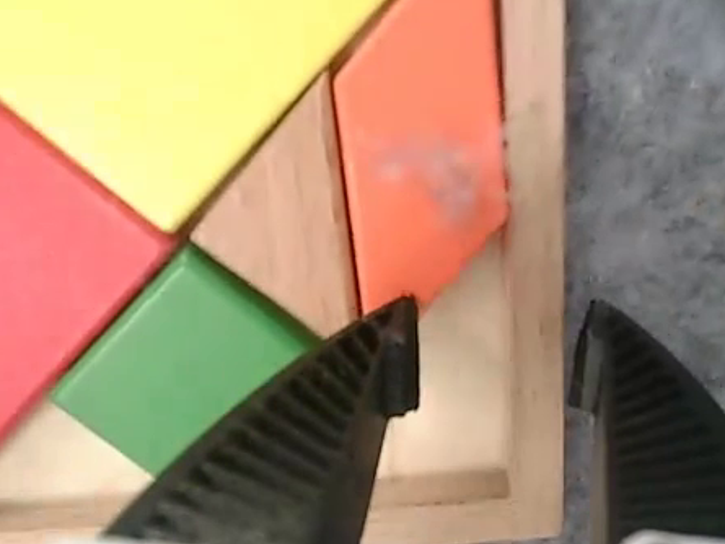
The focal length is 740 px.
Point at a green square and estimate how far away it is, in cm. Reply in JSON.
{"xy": [201, 339], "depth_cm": 12.5}
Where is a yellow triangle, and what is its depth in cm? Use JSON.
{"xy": [150, 35], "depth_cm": 11.6}
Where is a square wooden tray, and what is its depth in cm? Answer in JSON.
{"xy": [471, 466], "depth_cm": 14.2}
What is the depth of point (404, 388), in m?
0.112
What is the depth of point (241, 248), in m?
0.126
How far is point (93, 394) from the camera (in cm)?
12.6
